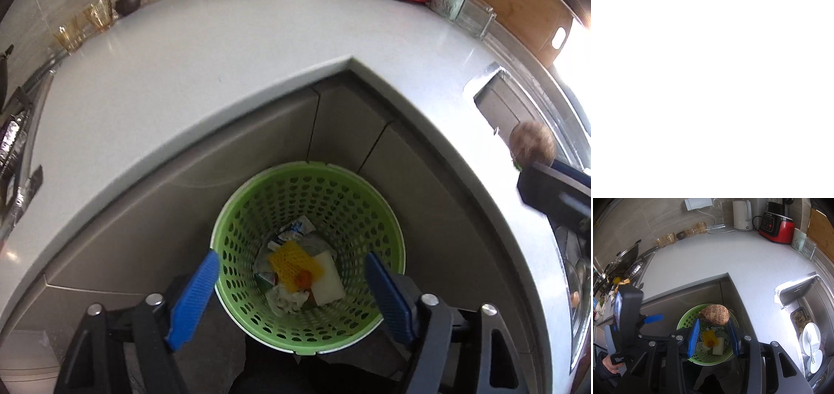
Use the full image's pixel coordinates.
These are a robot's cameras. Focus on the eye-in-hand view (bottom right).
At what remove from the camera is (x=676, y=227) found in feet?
1.803

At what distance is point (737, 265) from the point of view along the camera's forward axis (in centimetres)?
30.5

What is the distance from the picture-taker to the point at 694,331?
0.090 metres

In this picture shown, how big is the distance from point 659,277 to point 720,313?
0.362 metres

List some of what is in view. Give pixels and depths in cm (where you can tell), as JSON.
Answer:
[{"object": "pan", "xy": [626, 258]}, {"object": "brown taro root", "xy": [715, 314], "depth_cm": 10.7}, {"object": "white L-shaped countertop", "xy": [713, 258], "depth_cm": 35.3}, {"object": "kettle", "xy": [743, 216]}, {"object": "red blender", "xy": [777, 226]}, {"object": "cup", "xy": [798, 240]}]

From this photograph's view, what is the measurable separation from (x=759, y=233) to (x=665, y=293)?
70.0cm

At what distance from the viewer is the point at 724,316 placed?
107 mm

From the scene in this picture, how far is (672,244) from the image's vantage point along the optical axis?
57.6 centimetres

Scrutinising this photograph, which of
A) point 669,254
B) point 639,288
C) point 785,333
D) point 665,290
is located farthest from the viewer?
point 669,254

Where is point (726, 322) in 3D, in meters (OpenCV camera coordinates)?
(0.017, 0.031, 0.108)

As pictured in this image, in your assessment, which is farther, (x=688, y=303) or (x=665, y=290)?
(x=688, y=303)

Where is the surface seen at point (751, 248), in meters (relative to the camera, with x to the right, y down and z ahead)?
(0.178, -0.229, 0.366)

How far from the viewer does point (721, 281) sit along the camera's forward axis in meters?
0.330

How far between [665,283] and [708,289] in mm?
169

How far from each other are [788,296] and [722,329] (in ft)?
1.419

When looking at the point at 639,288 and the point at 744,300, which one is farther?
the point at 639,288

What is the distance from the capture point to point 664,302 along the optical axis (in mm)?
353

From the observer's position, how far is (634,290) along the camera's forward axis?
8.1cm
